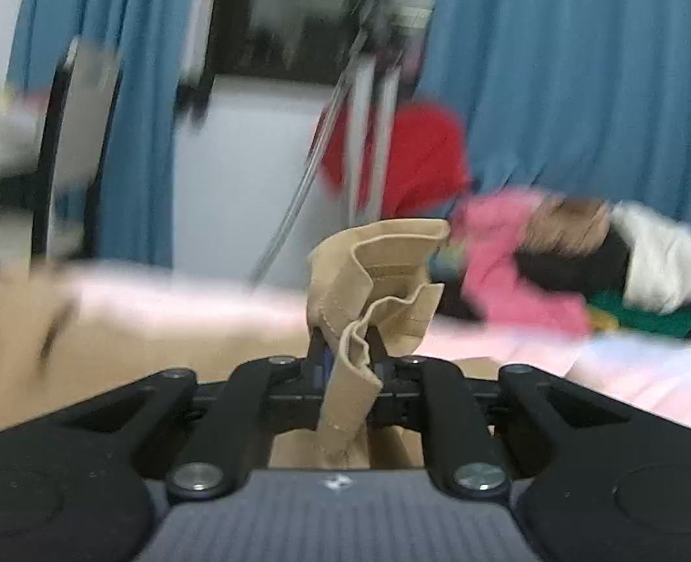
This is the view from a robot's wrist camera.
[request] Given the surface at column 513, row 173 and the surface at column 409, row 103, return the one closer to the camera.
[reply] surface at column 409, row 103
[request] What distance is the surface at column 140, row 181 from the camera at? Measure in m.
[reply] 1.39
[request] the depth at the surface at column 658, row 173? Measure in m.
[reply] 1.25
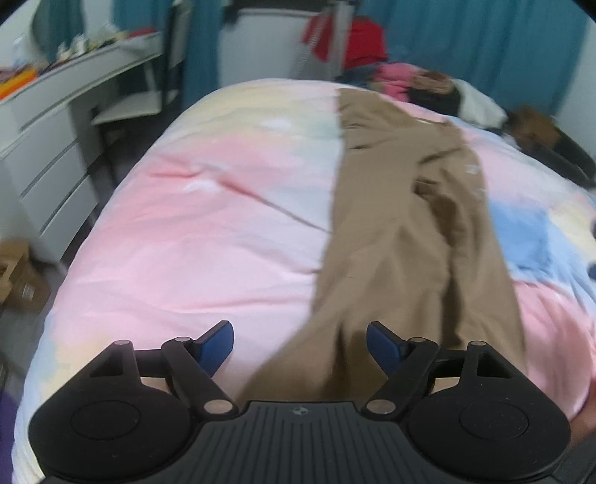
[request] Given the surface at column 441, row 226 and the surface at column 249, row 131, return the one closer to the camera.
[reply] surface at column 441, row 226
[request] What distance is the surface at column 307, row 72 from the camera at? Measure in m.
[reply] 1.30
[request] the depth at the surface at column 117, row 159? Measure in m.
[reply] 1.36
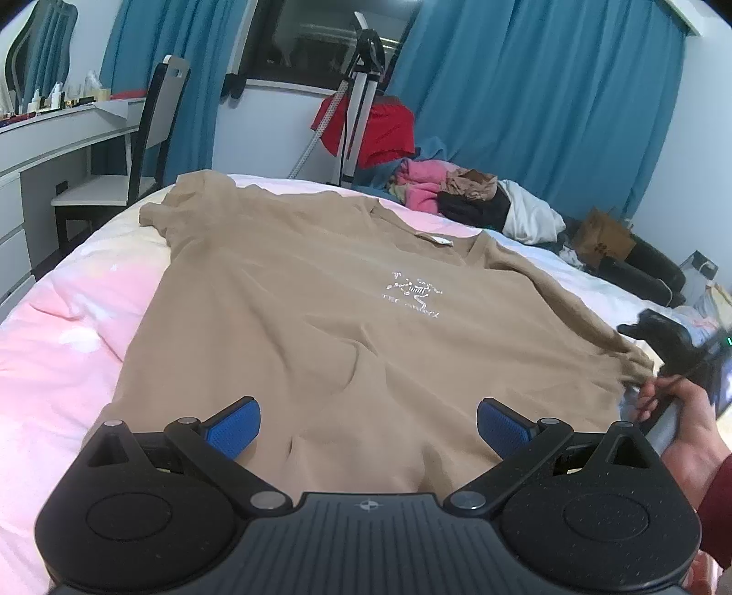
[request] Given the surface at column 549, row 284 and the surface at column 207, row 152, return the one closer to the camera.
[reply] surface at column 549, row 284
[request] What distance is the surface at column 488, row 286 from the camera at? Measure in m.
[reply] 0.39
[request] the depth at the surface at column 658, row 289? Measure in m.
[reply] 1.04
